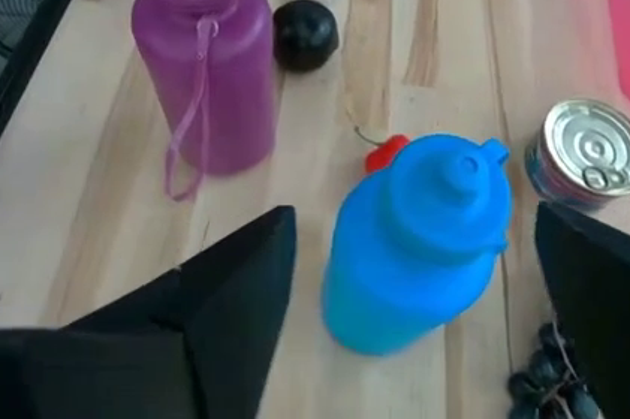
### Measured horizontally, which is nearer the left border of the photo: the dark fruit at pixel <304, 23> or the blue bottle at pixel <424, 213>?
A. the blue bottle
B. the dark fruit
B.

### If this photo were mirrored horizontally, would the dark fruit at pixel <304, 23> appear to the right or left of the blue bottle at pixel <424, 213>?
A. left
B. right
B.

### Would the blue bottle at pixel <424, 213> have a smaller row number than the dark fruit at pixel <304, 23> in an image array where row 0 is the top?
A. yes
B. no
B.

